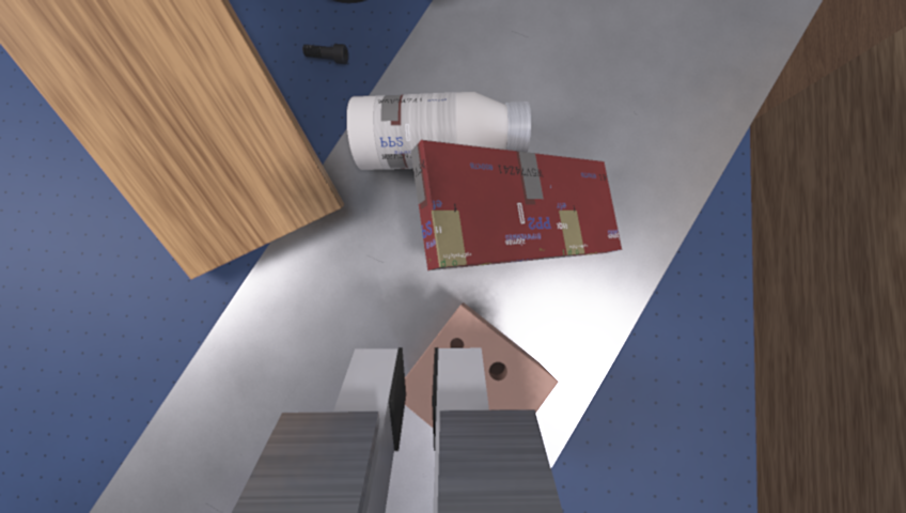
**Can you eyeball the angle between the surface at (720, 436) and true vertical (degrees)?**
90

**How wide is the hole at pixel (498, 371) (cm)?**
0.9

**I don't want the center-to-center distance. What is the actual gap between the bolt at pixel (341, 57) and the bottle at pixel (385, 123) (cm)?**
4.5

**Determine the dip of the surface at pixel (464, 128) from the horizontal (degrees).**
24

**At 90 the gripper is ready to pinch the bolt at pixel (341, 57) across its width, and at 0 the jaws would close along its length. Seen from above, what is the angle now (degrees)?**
9

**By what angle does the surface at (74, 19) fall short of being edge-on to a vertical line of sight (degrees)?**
63

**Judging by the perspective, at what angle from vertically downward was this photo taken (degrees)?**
7

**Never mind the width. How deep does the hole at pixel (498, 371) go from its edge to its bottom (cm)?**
1.2

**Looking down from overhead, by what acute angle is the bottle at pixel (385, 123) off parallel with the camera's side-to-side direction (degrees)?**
1

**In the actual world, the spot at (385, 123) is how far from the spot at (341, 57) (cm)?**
8.4

